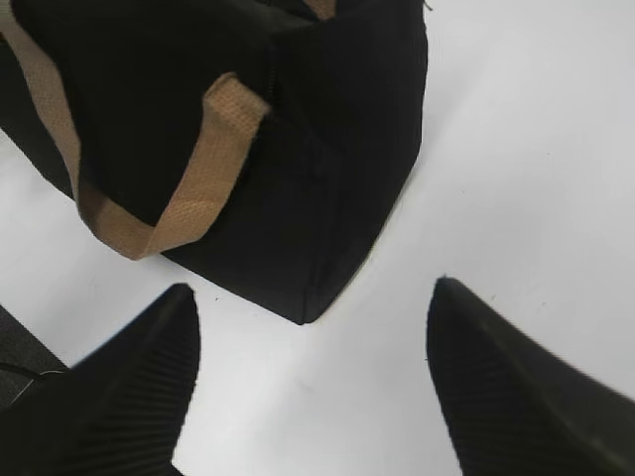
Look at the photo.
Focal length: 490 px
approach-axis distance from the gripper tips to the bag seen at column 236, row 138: 89 millimeters
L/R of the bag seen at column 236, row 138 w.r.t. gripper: Left
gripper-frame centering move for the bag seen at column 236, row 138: Left 29 millimeters; up 23 millimeters
